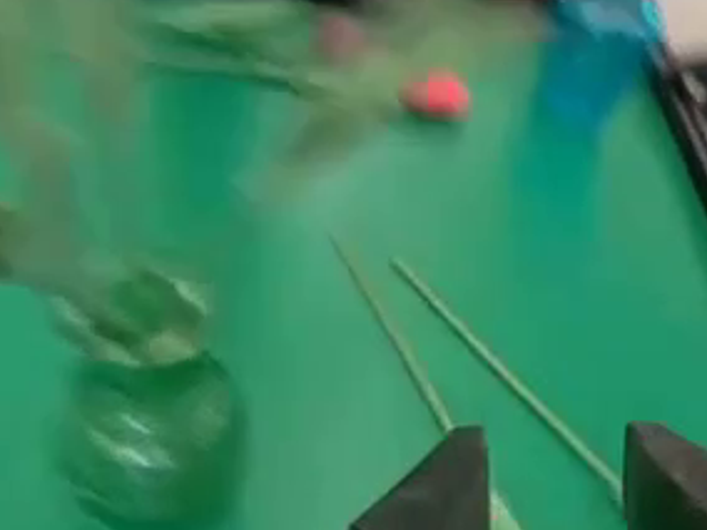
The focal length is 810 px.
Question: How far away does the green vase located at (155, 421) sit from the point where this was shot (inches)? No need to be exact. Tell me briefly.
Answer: The green vase located at (155, 421) sits about 12 in away.

